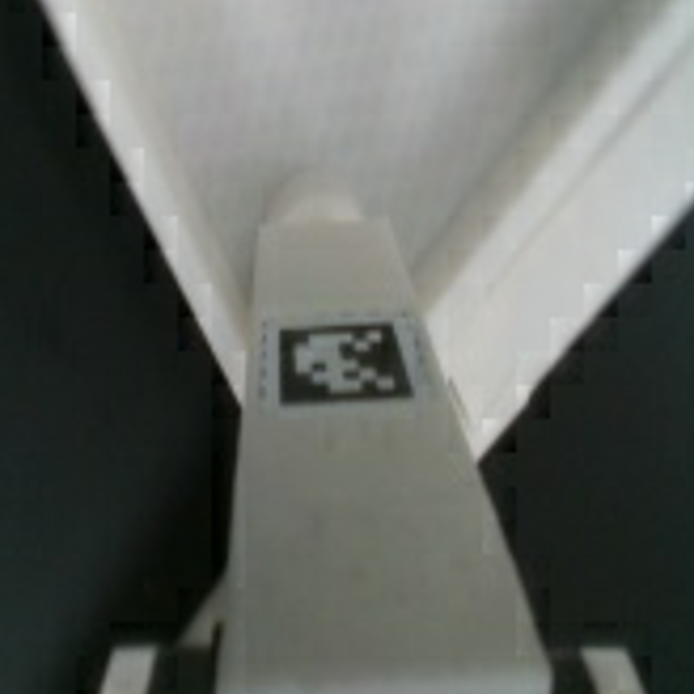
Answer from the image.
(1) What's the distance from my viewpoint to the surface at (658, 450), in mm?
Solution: 224 millimetres
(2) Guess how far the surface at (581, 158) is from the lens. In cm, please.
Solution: 17 centimetres
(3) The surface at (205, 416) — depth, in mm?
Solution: 202 millimetres
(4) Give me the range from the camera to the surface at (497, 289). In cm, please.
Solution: 18 centimetres
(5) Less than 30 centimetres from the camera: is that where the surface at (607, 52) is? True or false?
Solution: True
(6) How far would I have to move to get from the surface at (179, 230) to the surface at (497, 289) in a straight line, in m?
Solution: 0.08 metres
